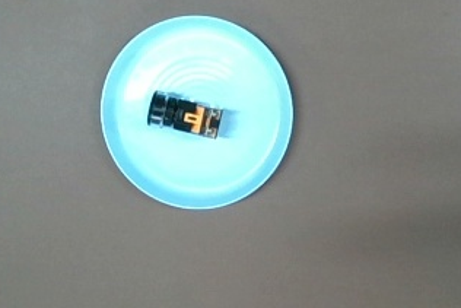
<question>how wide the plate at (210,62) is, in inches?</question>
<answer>7.3 inches.</answer>
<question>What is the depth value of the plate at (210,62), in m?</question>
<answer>0.548 meters.</answer>
